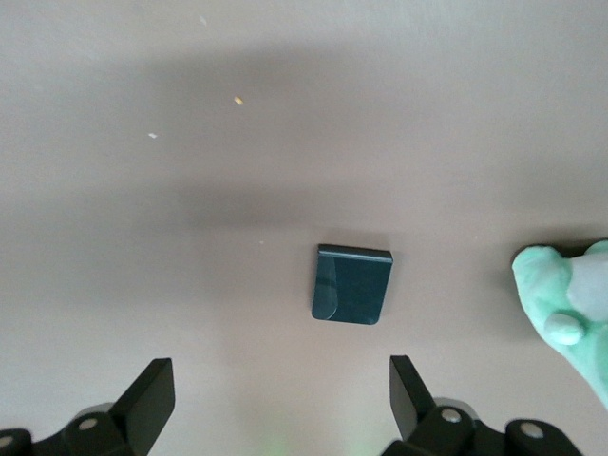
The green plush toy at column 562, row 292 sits 0.248 m from the gripper's fingertips.
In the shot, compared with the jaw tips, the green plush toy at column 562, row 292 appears higher.
